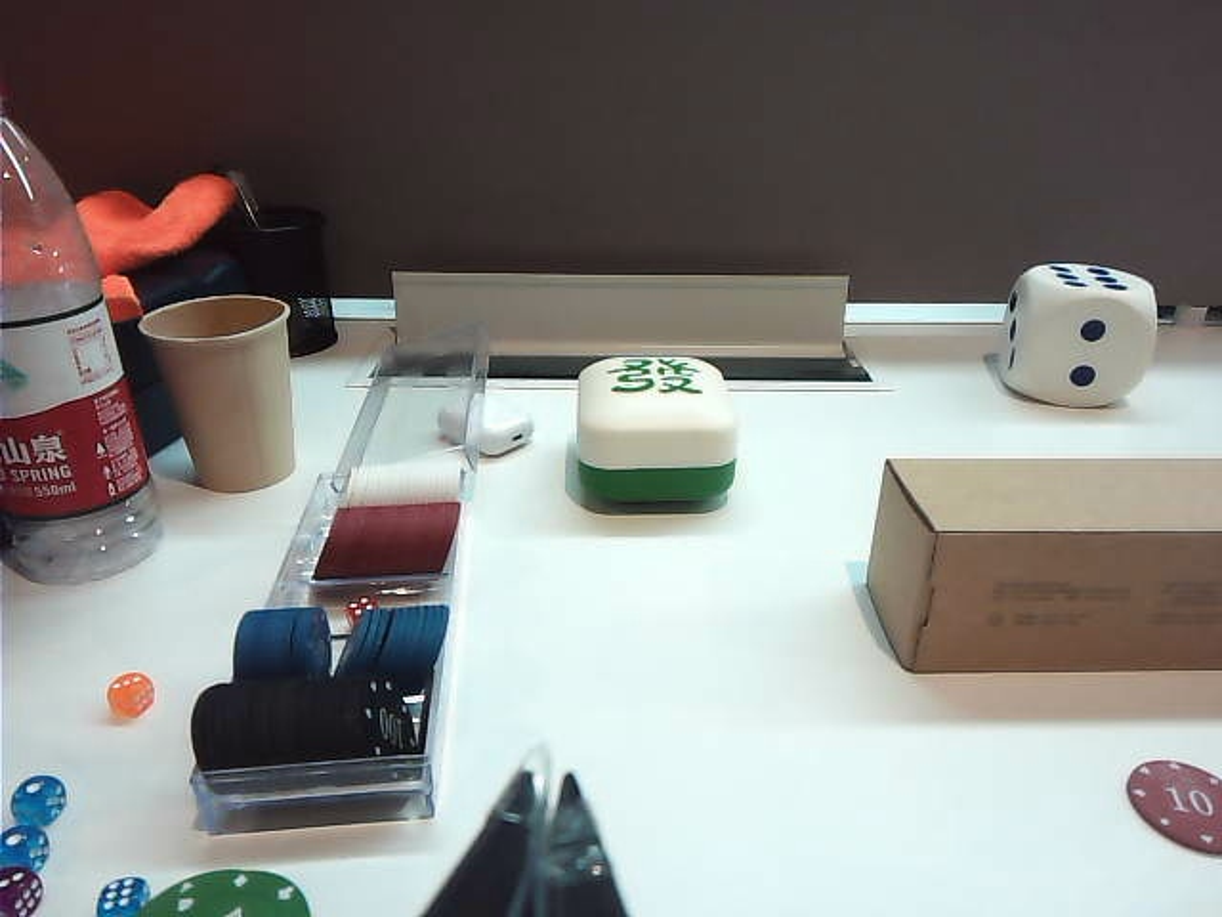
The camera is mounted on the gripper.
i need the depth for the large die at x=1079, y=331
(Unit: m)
0.58 m
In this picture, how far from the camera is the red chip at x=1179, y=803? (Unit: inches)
12 in
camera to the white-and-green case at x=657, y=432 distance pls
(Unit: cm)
45 cm
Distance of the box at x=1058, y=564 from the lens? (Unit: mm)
338 mm
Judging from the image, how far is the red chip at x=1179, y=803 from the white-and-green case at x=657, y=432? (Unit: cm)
26 cm
